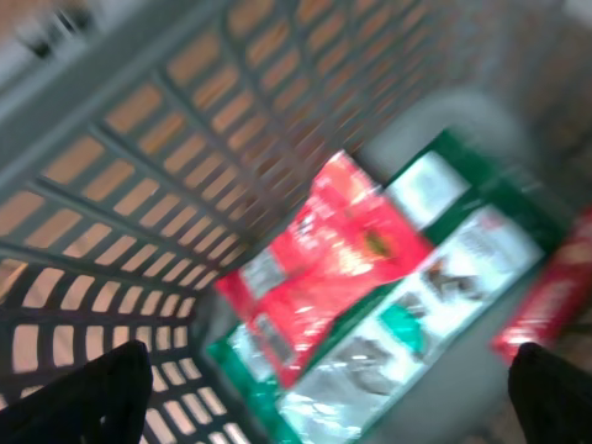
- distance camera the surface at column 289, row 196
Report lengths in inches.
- 13.3 in
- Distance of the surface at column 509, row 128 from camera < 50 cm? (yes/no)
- yes
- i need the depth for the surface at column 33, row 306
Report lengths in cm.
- 22.4 cm
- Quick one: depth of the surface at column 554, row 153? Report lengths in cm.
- 33.5 cm
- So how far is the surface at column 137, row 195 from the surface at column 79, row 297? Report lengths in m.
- 0.077 m
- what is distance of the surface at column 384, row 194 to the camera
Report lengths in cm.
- 35.4 cm
